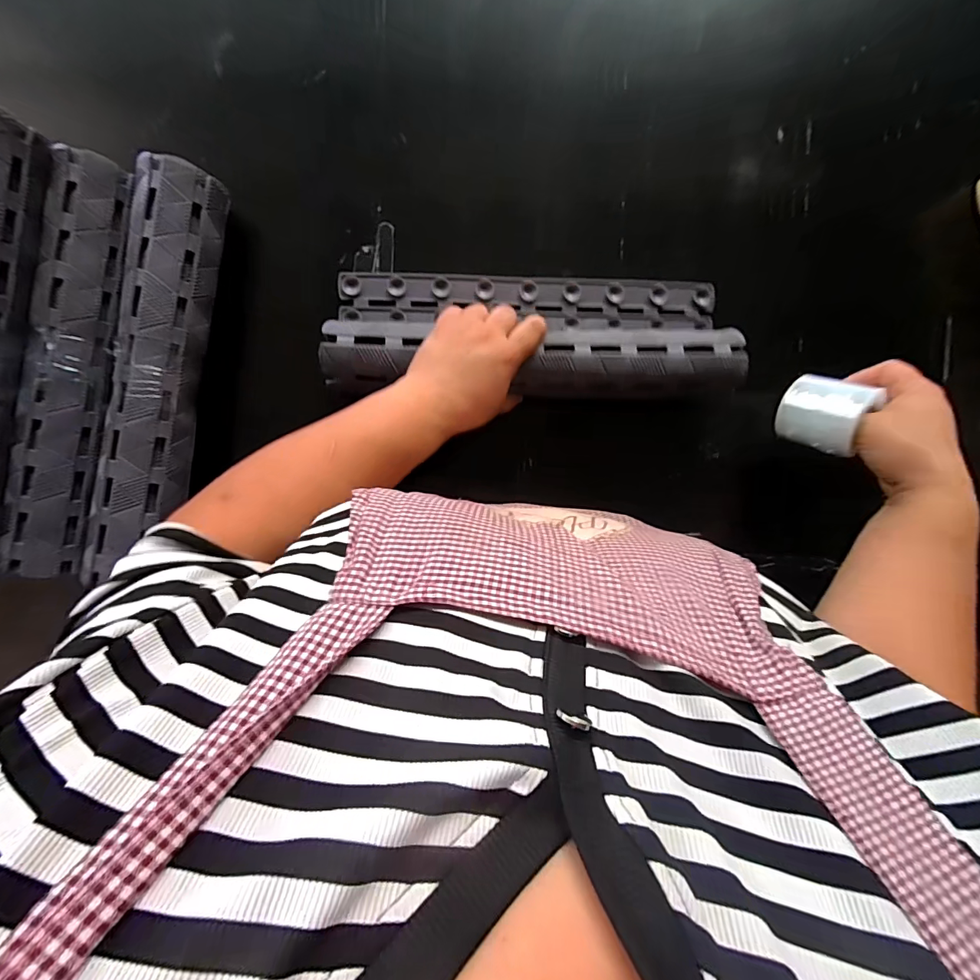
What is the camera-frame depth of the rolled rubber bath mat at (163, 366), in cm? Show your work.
Edge pixels: (164, 153), (106, 574)
Actual span across the view ~ 40.8 cm
Span in the image = sqrt((164 - 106)**2 + (574 - 153)**2) = 425 px
Focal length ~ 450 px
Distance = focal length * actual span / span in the image = 450 * 40.8 / 425 = 43.2 cm
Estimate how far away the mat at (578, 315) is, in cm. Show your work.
Edge pixels: (321, 331), (744, 339)
Actual span across the view ~ 42.9 cm
Span in the image = sqrt((744 - 321)**2 + (339 - 331)**2) = 423 px
Distance = focal length * actual span / span in the image = 450 * 42.9 / 423 = 45.6 cm
